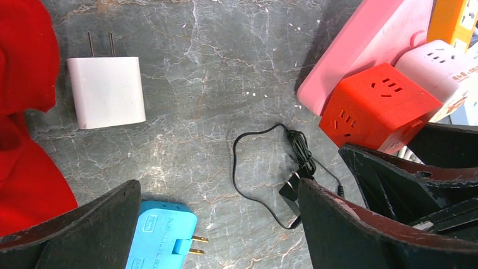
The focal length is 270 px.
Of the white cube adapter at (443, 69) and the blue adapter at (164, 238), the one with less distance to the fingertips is the blue adapter.
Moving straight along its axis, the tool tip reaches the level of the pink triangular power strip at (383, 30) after 137 mm.
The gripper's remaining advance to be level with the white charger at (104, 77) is 58 mm.
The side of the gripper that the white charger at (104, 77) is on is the left.
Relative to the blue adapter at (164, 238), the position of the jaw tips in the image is higher.
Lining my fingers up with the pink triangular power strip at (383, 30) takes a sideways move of 136 mm to the right.
